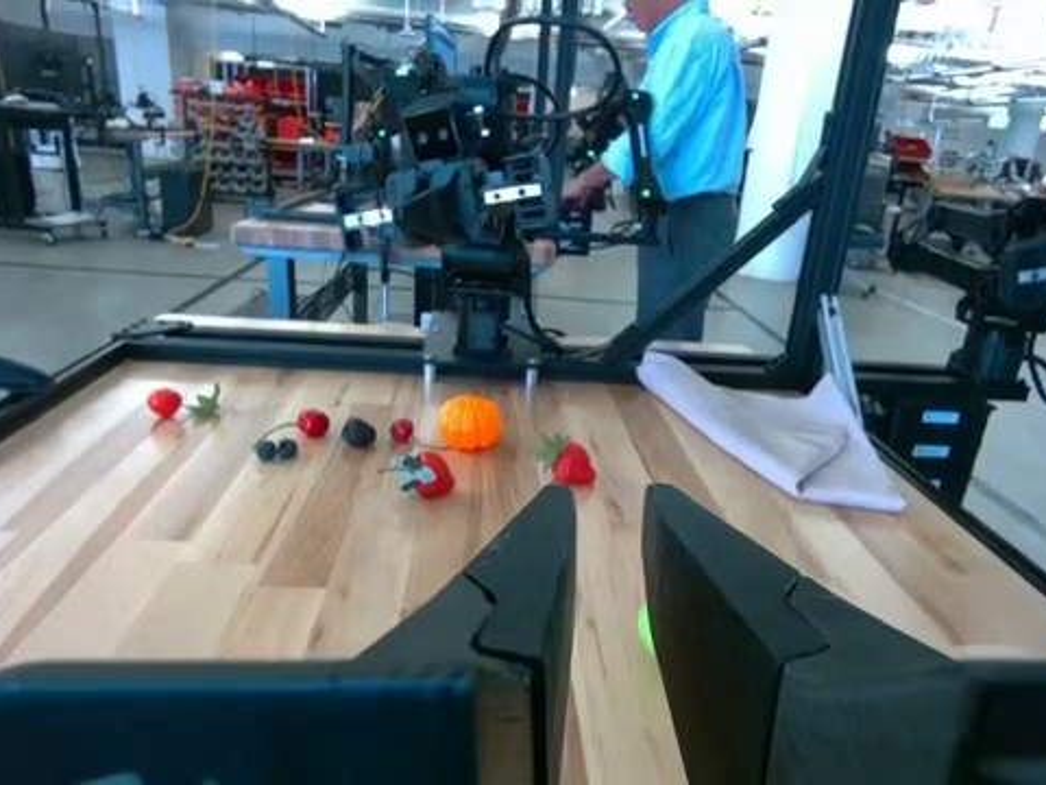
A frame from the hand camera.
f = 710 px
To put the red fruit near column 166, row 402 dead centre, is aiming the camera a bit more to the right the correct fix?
no
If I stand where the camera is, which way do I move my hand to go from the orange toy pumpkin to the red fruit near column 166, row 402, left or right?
left
